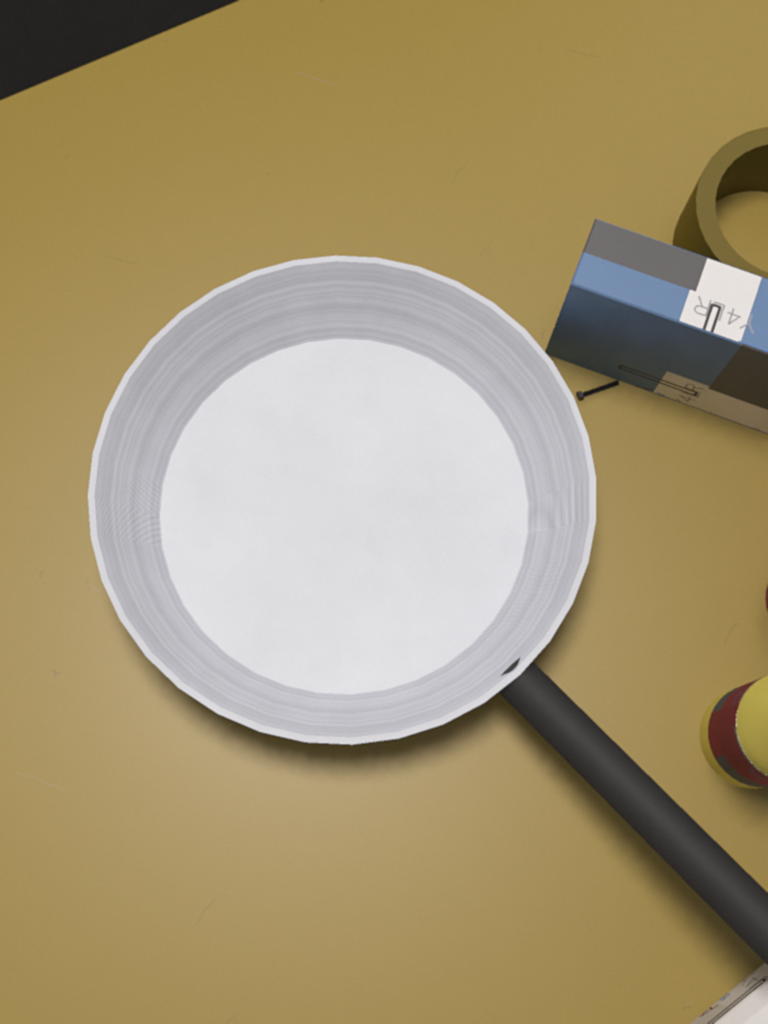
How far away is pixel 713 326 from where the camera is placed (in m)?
0.55

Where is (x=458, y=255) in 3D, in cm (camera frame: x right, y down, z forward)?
(4.0, -13.9, 64.8)

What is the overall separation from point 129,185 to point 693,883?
1.496 feet

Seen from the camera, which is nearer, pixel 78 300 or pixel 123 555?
pixel 123 555

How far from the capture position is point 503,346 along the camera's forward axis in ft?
1.96

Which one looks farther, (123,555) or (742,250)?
(742,250)

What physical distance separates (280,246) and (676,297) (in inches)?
8.58

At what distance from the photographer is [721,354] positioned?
56.3 cm

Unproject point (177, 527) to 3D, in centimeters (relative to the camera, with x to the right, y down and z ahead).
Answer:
(-10.4, 0.8, 60.2)

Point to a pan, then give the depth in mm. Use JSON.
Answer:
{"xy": [367, 525], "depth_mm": 604}

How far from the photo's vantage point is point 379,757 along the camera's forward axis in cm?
57.8

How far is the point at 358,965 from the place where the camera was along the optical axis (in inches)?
21.78

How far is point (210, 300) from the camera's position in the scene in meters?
0.59

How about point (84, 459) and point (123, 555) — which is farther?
point (84, 459)

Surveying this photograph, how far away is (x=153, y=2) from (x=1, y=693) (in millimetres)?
430

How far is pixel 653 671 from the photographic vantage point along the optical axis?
1.940ft

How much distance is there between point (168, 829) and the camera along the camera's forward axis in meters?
0.57

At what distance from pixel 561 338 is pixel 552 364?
3.1 cm
